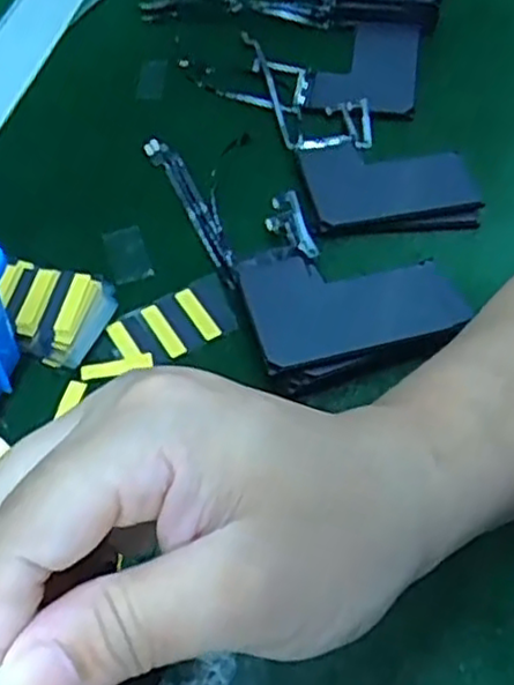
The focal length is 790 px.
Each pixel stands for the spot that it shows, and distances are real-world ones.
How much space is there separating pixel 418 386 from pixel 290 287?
0.122m

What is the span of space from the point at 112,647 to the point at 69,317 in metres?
0.197

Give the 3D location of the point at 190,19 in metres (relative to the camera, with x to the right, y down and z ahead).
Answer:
(-0.040, -0.194, 0.480)

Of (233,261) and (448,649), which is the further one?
(233,261)

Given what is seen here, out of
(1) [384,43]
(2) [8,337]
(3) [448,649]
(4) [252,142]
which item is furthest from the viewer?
(1) [384,43]

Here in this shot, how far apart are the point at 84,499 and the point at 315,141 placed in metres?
0.292

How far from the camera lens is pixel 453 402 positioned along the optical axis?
205 mm

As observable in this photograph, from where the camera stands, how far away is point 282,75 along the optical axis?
442mm

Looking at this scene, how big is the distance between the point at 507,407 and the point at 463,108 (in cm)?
25.2

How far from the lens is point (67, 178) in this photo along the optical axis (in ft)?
1.375

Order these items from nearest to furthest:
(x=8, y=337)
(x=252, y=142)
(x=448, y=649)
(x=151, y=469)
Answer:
(x=151, y=469) → (x=448, y=649) → (x=8, y=337) → (x=252, y=142)

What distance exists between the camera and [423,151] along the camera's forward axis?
0.395 metres

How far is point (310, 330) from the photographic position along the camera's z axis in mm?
308

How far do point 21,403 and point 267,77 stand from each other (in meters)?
0.229

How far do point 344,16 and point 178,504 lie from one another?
0.388m

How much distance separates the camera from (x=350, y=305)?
320 mm

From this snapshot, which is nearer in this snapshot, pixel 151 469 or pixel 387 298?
pixel 151 469

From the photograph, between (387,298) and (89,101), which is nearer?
(387,298)

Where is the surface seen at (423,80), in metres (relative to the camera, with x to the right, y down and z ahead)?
(0.088, -0.139, 0.427)

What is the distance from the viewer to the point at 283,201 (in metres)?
0.354

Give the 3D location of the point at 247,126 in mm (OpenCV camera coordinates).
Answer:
(-5, -112, 413)

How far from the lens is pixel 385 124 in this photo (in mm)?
422

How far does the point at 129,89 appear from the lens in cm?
44.7
